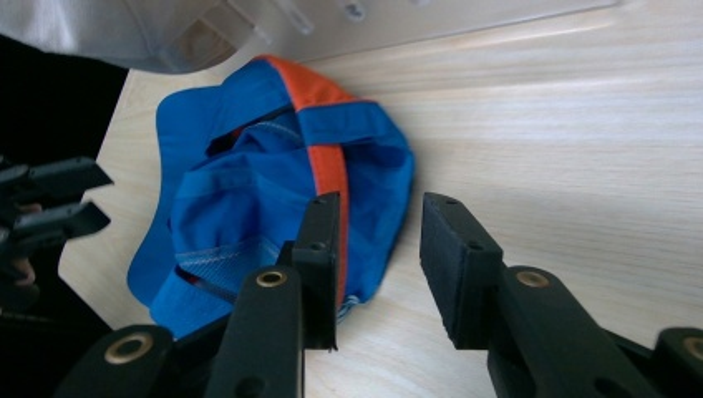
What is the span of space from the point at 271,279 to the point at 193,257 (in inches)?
5.05

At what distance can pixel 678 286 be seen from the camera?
0.110 meters

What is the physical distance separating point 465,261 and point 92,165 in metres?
0.247

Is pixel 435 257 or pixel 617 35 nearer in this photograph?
pixel 435 257

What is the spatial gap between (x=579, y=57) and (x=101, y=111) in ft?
3.563

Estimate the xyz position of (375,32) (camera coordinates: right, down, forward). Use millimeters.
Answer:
(14, -92, 199)

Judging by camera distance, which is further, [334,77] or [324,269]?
[334,77]

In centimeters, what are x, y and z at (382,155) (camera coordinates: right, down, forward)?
(1.5, -2.1, 17.6)

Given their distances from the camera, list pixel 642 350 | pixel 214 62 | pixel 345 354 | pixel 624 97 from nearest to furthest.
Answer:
pixel 642 350 → pixel 624 97 → pixel 345 354 → pixel 214 62

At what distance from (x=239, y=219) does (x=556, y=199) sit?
145 millimetres

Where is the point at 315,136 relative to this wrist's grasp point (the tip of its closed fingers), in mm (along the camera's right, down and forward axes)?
(-24, -34, 48)

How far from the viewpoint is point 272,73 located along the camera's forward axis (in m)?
0.194

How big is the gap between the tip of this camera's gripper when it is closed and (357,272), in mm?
67

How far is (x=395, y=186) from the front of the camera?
0.172 m

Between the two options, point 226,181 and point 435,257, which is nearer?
point 435,257

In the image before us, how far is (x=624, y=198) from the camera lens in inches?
4.88

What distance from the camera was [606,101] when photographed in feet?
0.444

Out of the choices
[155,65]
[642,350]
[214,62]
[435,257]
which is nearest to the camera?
[642,350]

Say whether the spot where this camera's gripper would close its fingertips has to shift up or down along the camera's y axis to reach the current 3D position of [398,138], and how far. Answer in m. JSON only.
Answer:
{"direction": "up", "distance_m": 0.035}

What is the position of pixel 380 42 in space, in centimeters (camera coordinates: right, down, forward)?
(1.7, -9.0, 20.8)

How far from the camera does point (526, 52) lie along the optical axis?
0.160 metres

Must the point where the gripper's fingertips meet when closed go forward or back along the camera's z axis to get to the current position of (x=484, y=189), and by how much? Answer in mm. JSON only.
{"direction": "forward", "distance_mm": 42}

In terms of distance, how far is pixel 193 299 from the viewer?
0.182 meters

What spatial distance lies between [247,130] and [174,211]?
0.056 metres

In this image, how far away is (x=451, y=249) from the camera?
0.078 metres

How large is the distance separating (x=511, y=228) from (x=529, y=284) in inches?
3.25

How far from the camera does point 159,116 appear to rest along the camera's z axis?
28.6 centimetres
